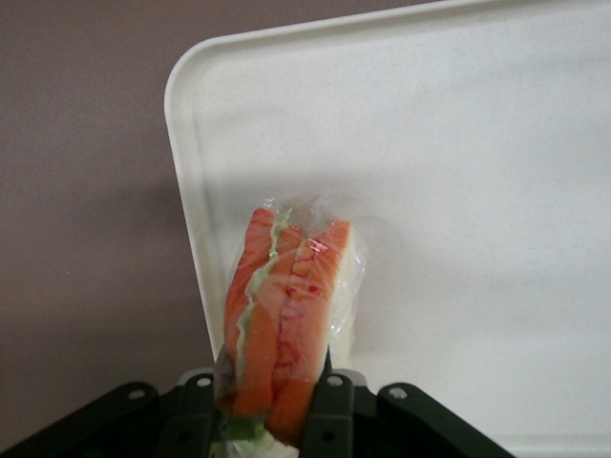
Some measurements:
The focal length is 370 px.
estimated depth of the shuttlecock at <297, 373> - shuttlecock not visible
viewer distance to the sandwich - 13.2 cm
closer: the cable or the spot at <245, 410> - not in this picture
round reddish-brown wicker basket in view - NO
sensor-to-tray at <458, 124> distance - 18.9 cm
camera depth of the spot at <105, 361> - 25.6 cm
